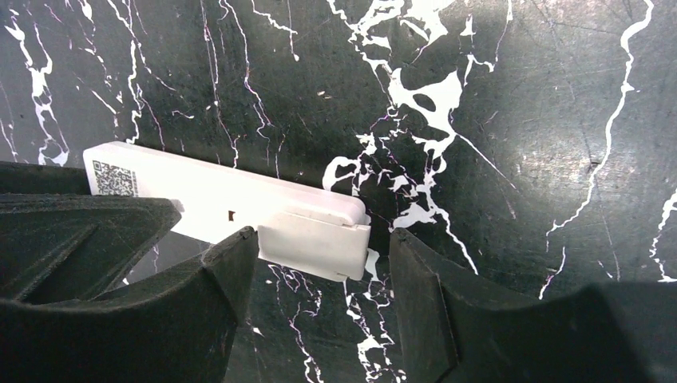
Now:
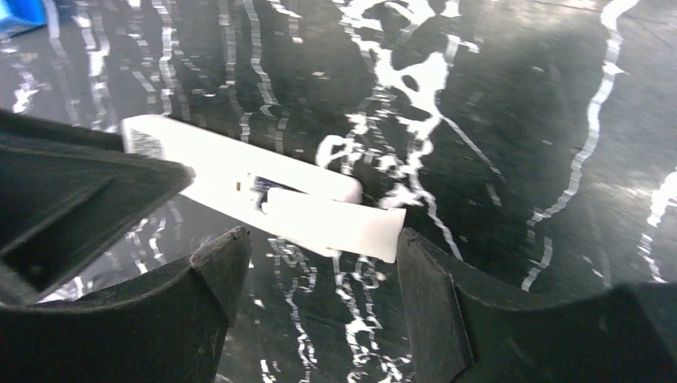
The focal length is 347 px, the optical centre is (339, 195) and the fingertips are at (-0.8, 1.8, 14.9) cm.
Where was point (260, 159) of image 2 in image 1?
[255, 186]
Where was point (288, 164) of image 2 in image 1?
[287, 189]
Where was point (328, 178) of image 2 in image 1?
[332, 200]
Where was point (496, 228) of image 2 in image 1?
[512, 240]
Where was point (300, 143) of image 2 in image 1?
[301, 166]
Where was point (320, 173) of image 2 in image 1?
[323, 195]
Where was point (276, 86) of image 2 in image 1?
[271, 106]
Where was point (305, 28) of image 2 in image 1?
[305, 45]
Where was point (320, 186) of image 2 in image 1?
[323, 208]
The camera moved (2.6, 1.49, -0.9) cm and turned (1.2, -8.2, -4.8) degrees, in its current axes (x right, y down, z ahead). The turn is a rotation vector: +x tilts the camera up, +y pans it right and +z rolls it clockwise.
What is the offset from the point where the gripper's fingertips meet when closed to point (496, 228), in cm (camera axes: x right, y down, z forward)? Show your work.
Same point in image 1: (512, 240)
Lens distortion: small
With the camera's turn undone = (512, 240) rotated by (-1.2, 8.2, 4.8) degrees = (575, 270)
Disparity in x = 575 - 496 = 79 px
Pixels from centre = 575 - 339 = 236 px
Depth = (focal length * move right - pixels from centre * move ahead) / disparity = (347 * 2.6 - 236 * (-0.9)) / 79 = (902.2 - (-212.4)) / 79 = 1114.6 / 79 = 14.1 cm
Right of the camera = (x - centre x) * depth / focal length = (496 - 339) * 14.1 / 347 = 6.4 cm
Down from the camera = (y - centre y) * depth / focal length = (228 - 195) * 14.1 / 347 = 1.3 cm
From the fingertips = (right, down, depth) - fingertips = (6.4, 1.3, 14.1) - (-0.8, 1.8, 14.9) = (7.2, -0.5, -0.8) cm
Is that point where the fingertips would close? no
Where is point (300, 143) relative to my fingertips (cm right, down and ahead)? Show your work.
Same point in image 1: (301, 166)
Lens distortion: small
With the camera's turn undone = (301, 166) rotated by (-1.2, 8.2, 4.8) degrees = (353, 172)
Disparity in x = 353 - 300 = 53 px
Pixels from centre = 353 - 339 = 14 px
Depth = (focal length * move right - pixels from centre * move ahead) / disparity = (347 * 2.6 - 14 * (-0.9)) / 53 = (902.2 - (-12.6)) / 53 = 914.8 / 53 = 17.3 cm
Right of the camera = (x - centre x) * depth / focal length = (300 - 339) * 17.3 / 347 = -1.9 cm
Down from the camera = (y - centre y) * depth / focal length = (143 - 195) * 17.3 / 347 = -2.6 cm
From the fingertips = (right, down, depth) - fingertips = (-1.9, -2.6, 17.3) - (-0.8, 1.8, 14.9) = (-1.1, -4.4, 2.4) cm
Is that point where the fingertips would close? no
